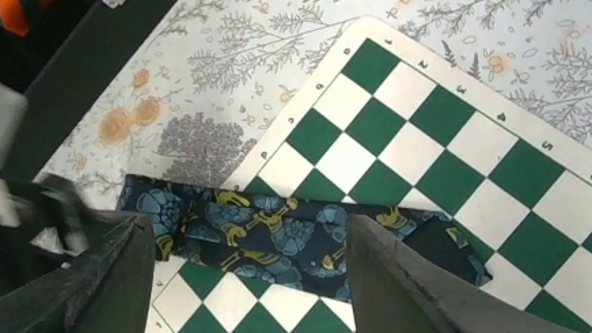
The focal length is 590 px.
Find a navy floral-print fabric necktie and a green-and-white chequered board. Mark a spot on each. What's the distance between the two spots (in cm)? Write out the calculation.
Navy floral-print fabric necktie: at (268, 238), depth ≈ 47.1 cm
Green-and-white chequered board: at (395, 133), depth ≈ 46.0 cm
Gap in the image plane ≈ 13.0 cm
Depth gap = 47.1 − 46.0 = 1.1 cm
Distance = √(gap in the image plane² + depth gap²) = √(13.0² + 1.1²) = 13.0 cm
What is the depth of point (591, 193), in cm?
38.8
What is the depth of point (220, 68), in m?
0.55
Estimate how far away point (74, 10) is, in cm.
59.9
